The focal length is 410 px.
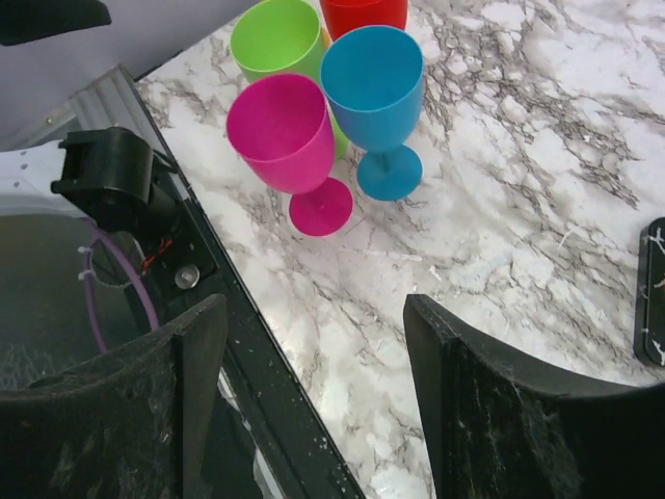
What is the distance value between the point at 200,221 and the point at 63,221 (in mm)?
197

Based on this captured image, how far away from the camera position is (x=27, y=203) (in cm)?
38.6

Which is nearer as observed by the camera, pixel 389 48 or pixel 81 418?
pixel 81 418

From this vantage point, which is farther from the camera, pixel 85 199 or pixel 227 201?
pixel 227 201

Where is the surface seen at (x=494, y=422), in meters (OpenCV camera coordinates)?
(0.028, 0.030, 0.072)

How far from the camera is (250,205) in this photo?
0.492 metres

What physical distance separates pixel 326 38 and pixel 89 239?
1.259ft

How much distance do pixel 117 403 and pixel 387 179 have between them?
0.412 m

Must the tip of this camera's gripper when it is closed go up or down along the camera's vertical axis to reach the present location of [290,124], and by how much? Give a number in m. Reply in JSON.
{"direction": "up", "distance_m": 0.130}

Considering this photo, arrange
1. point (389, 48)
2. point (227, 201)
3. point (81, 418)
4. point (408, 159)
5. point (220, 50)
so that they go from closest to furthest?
point (81, 418), point (389, 48), point (408, 159), point (227, 201), point (220, 50)

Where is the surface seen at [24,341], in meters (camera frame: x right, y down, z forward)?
(-0.372, 0.108, 0.485)

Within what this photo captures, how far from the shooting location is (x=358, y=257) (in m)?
0.444

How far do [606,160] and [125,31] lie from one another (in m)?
0.652

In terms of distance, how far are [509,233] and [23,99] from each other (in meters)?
0.690

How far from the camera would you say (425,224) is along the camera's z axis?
441 millimetres

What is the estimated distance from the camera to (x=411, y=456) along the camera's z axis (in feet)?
1.212

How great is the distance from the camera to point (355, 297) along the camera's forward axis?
42.9 centimetres

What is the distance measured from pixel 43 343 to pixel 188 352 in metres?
0.491

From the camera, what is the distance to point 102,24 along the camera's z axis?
289 mm

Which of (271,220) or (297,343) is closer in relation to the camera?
(297,343)

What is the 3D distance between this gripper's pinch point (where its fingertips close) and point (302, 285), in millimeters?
298

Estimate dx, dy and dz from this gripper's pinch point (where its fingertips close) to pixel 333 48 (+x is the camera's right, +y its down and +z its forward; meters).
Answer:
(0.006, -0.186, 0.187)

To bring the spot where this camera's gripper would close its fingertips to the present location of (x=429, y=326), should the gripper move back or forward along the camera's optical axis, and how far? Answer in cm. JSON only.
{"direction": "back", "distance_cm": 3.3}

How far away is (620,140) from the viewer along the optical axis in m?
0.430

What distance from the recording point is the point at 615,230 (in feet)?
1.314

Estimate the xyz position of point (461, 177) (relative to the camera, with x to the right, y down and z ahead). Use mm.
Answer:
(141, -82, 451)

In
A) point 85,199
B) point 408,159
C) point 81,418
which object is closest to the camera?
point 81,418
